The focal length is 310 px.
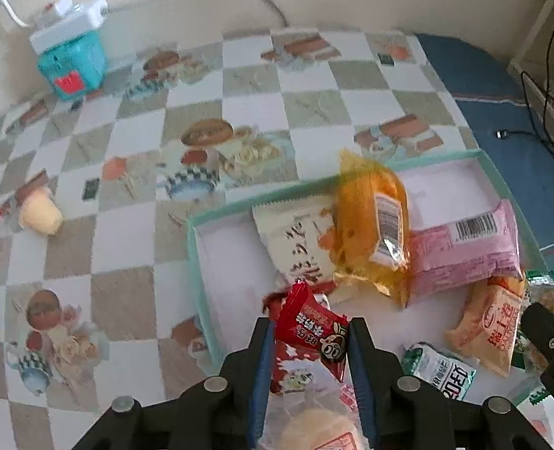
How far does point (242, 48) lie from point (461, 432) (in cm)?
43.1

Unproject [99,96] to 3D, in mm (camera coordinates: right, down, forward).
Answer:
(-242, -176, 339)

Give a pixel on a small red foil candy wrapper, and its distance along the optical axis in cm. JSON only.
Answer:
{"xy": [311, 330], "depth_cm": 11.5}

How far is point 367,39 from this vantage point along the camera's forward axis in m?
0.364

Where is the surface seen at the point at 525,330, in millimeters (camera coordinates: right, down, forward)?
(125, 52, 110)

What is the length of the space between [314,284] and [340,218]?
52 millimetres

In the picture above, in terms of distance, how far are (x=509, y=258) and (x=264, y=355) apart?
195mm

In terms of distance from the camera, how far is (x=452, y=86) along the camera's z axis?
0.338 meters

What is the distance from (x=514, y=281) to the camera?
0.604 feet

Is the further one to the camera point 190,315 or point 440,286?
point 190,315

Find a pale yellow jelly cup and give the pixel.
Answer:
[40,215]

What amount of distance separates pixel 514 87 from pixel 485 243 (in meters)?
0.386

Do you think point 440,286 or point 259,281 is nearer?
point 440,286

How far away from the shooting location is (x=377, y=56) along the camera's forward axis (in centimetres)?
35.5

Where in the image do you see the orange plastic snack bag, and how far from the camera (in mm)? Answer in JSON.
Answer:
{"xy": [371, 230], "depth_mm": 190}

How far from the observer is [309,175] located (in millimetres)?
272

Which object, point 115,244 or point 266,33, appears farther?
point 266,33

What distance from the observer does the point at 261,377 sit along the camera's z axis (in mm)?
84

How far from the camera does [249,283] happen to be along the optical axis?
22.9cm

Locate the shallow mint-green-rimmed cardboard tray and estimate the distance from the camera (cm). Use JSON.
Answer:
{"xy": [204, 300], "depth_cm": 20.7}

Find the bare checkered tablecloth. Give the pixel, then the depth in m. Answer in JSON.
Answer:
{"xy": [119, 285], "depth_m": 0.232}

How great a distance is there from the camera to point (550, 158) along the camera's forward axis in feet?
0.968
